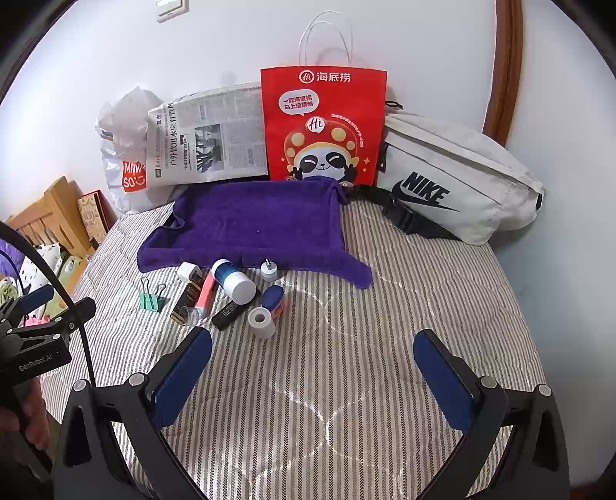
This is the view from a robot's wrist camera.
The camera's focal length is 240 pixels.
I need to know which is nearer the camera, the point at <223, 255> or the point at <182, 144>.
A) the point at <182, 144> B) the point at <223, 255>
B
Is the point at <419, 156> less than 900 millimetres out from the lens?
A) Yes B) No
A
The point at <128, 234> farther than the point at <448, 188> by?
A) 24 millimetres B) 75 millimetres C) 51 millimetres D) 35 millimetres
B
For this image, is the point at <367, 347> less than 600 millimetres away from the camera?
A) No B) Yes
B
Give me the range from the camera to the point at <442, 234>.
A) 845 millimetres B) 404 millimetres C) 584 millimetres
B
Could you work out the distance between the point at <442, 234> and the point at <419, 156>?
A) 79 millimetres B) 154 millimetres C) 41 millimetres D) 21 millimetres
B
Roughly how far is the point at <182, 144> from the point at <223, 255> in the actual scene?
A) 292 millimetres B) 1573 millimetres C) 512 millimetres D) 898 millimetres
A
